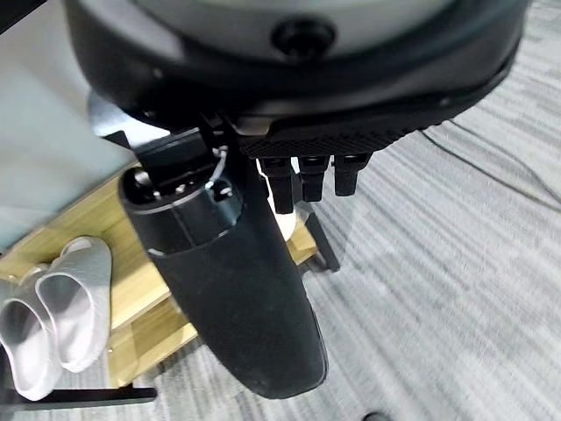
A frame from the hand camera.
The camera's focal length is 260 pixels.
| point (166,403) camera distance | 643mm. |
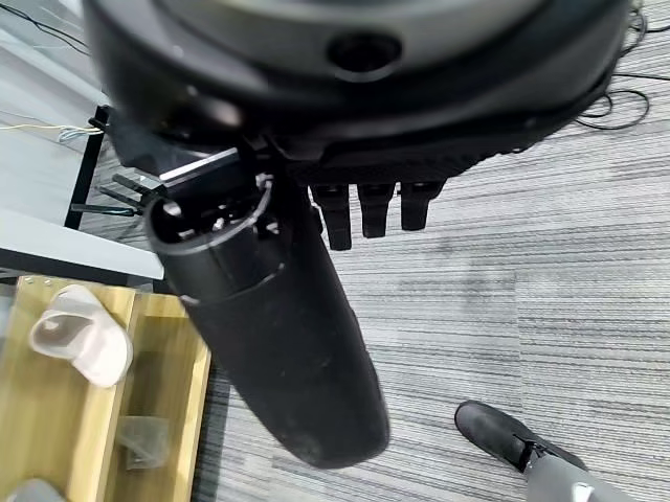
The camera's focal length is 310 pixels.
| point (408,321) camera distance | 669mm. |
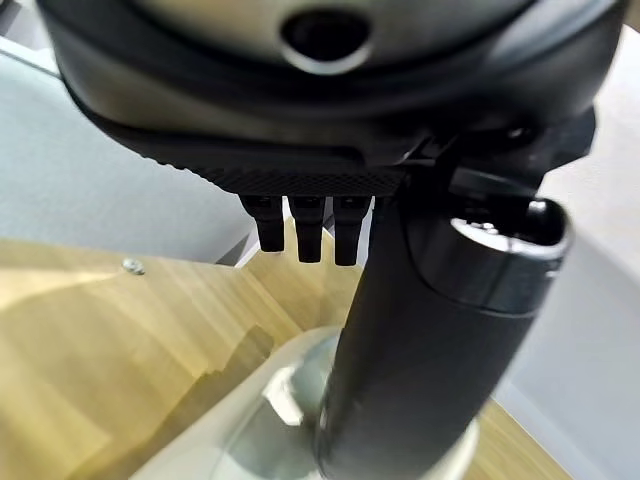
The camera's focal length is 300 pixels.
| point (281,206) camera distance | 137mm. |
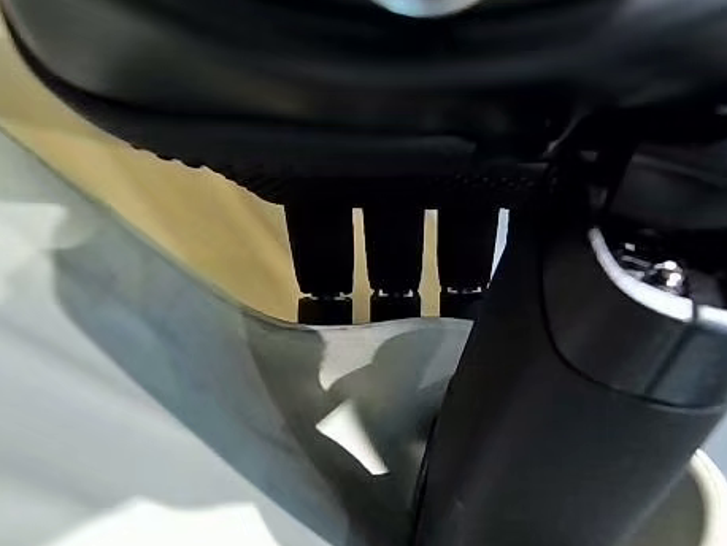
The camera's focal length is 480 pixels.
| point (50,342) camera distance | 119mm. |
